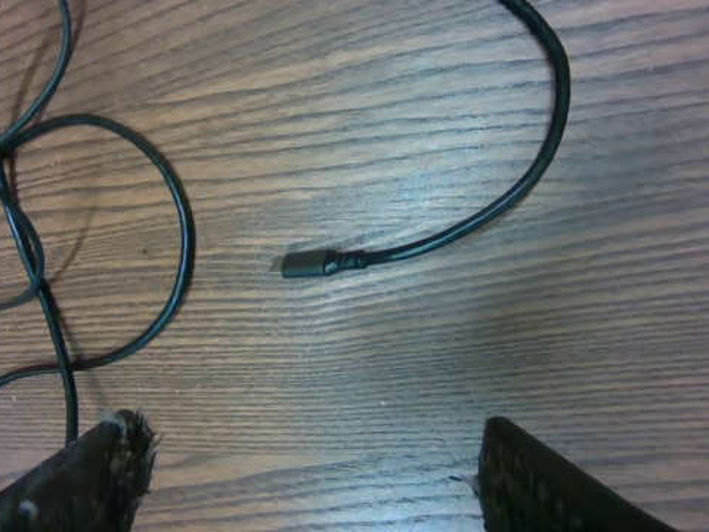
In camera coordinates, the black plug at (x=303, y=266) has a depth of 19.8 cm.
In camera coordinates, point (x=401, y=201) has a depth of 19.0 cm.
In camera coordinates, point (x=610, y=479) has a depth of 18.3 cm.
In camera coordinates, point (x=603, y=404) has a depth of 18.1 cm.
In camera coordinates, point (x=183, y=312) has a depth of 21.4 cm.
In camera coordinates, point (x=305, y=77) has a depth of 19.4 cm.
